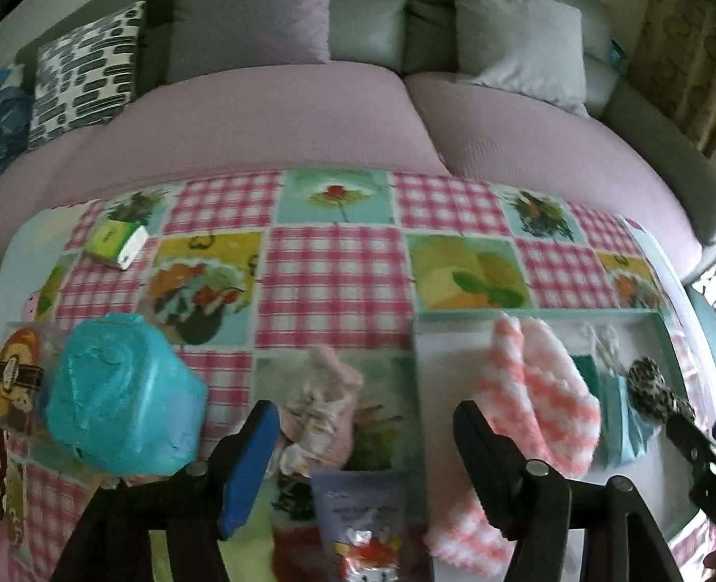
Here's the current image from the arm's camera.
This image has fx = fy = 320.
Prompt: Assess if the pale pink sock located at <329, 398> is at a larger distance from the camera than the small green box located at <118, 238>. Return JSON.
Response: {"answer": false}

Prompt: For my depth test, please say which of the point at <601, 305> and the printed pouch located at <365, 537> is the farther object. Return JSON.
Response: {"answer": "point at <601, 305>"}

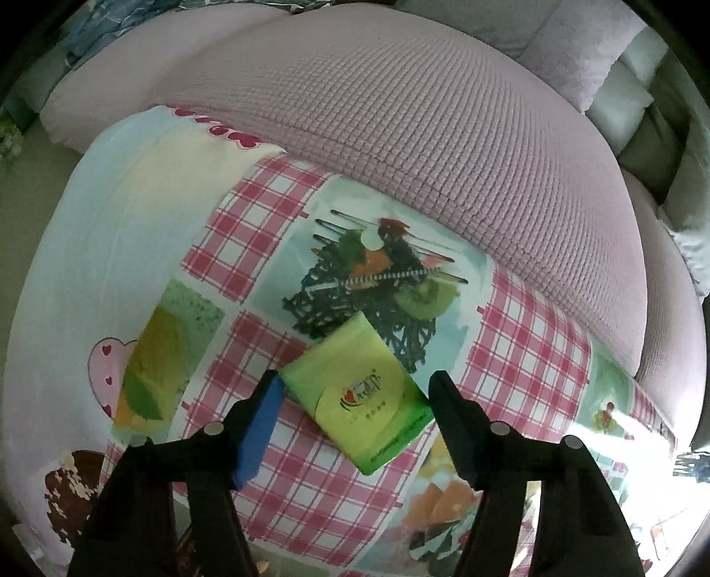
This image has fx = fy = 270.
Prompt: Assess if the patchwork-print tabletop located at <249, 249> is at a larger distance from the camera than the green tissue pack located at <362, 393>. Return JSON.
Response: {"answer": true}

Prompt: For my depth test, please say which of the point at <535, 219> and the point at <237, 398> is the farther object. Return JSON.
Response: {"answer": "point at <535, 219>"}

